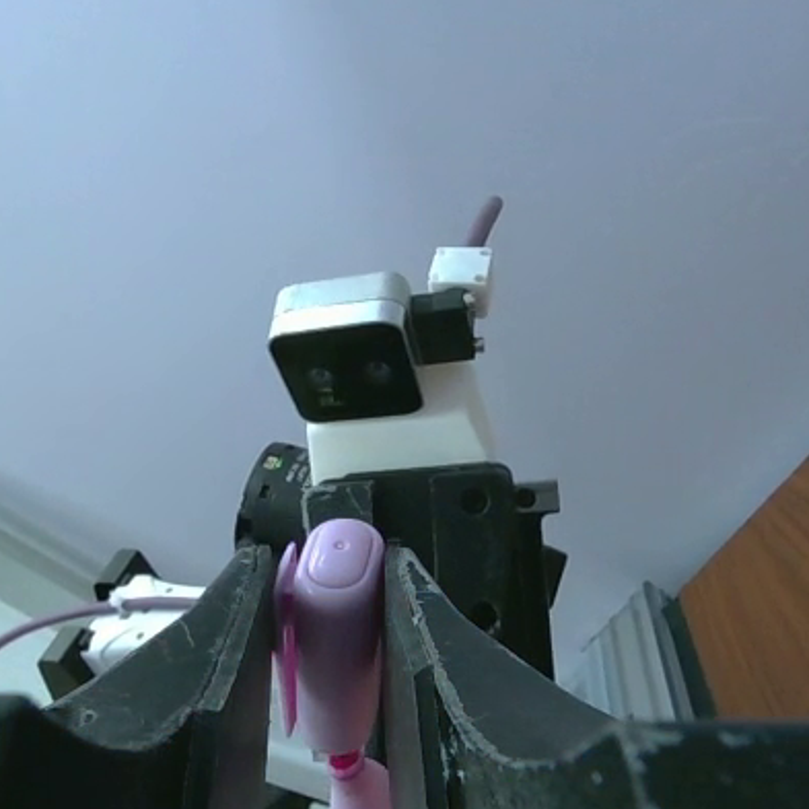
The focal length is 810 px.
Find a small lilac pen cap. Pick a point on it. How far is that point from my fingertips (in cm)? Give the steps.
Where the fingertips would meet: at (327, 563), depth ≈ 14.9 cm
Small lilac pen cap: at (334, 616), depth ≈ 13.1 cm
Forward = object depth - fingertip depth = 13.1 - 14.9 = -1.8 cm
Right of the fingertips ≈ 0.1 cm
Down from the fingertips ≈ 0.6 cm
Distance = sqrt(forward^2 + right^2 + down^2) = sqrt((-1.8)^2 + 0.1^2 + 0.6^2) = 1.9 cm
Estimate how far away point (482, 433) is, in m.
0.257
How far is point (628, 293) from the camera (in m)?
0.628
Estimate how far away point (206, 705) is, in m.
0.079
